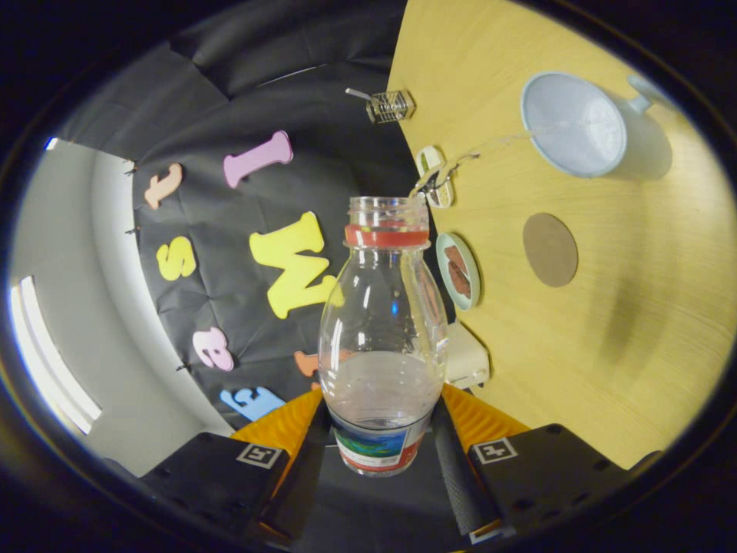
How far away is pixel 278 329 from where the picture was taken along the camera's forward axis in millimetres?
935

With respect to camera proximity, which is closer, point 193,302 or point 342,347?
point 342,347

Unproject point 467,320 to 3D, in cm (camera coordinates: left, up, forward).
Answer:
(-27.5, -14.0, 65.5)

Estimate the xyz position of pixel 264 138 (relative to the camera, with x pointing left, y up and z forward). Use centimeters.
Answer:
(40.5, 61.4, 77.2)

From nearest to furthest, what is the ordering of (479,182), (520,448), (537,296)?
(520,448)
(537,296)
(479,182)

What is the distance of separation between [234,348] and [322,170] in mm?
922

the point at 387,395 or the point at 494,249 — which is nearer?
the point at 387,395

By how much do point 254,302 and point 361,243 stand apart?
95.7 cm

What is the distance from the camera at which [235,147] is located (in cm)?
78.4

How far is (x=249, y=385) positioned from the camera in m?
1.01

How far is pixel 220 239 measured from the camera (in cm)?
88.2

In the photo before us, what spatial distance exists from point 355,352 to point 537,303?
369mm

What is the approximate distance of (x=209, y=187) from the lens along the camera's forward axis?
32.68 inches

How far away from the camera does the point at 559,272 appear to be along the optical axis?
0.877 feet

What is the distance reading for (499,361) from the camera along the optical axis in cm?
50.6

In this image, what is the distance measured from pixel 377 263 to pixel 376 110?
1.951ft

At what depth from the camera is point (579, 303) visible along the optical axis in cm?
23.7

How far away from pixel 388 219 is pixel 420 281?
0.03 meters

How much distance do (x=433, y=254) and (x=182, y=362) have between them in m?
1.41

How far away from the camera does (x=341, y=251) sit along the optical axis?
0.83 metres

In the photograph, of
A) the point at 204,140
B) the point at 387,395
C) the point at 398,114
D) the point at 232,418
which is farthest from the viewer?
the point at 232,418

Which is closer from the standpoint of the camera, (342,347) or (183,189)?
(342,347)

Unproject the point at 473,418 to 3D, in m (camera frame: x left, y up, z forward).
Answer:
(-0.046, -0.072, 0.087)
